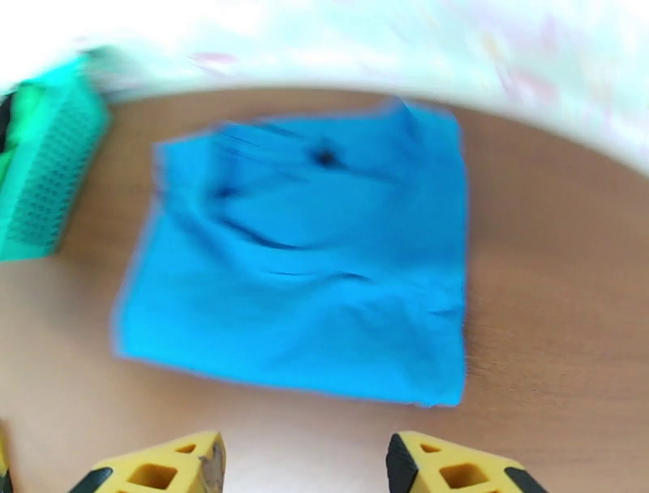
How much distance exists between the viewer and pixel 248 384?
0.780 feet

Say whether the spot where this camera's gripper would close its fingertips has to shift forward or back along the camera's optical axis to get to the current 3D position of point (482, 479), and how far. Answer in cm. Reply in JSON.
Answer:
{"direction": "back", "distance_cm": 2.9}

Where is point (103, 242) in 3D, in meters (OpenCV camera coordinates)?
(-0.217, -0.028, 0.298)

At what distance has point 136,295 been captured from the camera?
0.759ft

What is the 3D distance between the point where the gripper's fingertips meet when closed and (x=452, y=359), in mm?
130

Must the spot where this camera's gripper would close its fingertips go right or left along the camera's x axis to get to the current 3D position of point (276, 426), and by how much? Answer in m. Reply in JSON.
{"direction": "left", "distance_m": 0.031}

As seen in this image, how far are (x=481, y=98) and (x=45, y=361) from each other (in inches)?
21.50

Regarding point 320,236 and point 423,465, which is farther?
point 320,236

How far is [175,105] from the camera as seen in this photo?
1.014 ft

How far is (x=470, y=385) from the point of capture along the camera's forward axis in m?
0.202

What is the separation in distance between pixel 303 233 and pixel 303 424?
0.131 metres

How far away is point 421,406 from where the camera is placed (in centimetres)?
20.8

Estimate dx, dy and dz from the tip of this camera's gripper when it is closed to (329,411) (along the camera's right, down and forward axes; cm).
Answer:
(0.8, 4.8, 13.1)

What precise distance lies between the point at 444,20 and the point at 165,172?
0.258 meters

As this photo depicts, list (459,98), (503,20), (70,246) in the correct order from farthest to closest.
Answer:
1. (70,246)
2. (459,98)
3. (503,20)

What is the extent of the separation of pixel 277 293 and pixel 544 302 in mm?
188

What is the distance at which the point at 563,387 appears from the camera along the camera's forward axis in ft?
0.601

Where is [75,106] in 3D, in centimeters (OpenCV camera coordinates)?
(-25.9, -17.7, 26.1)

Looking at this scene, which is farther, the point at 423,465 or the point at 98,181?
the point at 98,181

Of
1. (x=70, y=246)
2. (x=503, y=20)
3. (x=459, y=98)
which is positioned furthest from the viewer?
(x=70, y=246)

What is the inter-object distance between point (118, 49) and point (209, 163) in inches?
9.96

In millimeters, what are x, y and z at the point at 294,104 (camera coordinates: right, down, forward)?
(-18, -145, 272)

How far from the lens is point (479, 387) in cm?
20.0

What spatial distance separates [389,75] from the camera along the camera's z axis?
0.274 meters

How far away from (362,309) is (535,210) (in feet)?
0.497

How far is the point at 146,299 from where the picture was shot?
0.229m

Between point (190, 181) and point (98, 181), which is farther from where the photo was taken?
point (98, 181)
